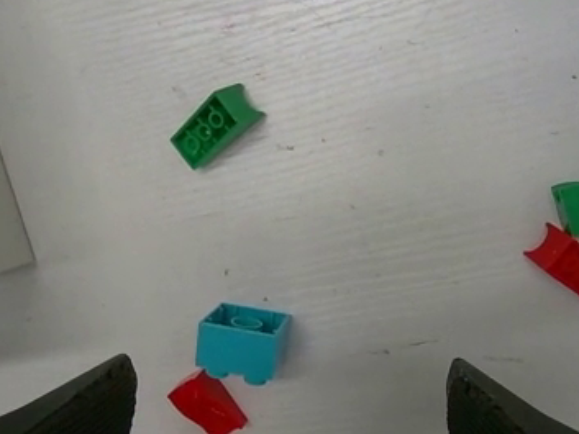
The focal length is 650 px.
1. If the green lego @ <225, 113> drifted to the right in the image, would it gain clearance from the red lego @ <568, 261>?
no
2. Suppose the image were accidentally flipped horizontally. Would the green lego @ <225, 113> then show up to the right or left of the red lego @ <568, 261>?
right
